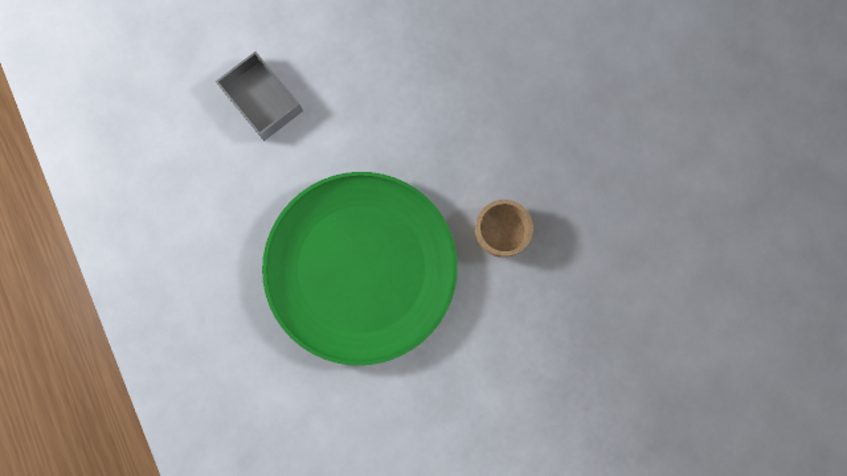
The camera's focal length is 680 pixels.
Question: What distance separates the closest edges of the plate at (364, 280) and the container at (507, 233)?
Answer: ~2.4 centimetres.

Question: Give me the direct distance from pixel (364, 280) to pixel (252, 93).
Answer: ~23.6 centimetres.

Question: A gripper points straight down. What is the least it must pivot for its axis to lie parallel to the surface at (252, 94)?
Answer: ~90°.

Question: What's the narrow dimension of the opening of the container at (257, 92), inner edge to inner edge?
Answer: ~4.8 centimetres.

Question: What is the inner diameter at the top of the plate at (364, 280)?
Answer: ~18.9 centimetres.

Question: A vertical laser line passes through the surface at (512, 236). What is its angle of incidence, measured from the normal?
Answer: ~0°.

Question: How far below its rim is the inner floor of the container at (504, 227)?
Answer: ~2.0 centimetres.

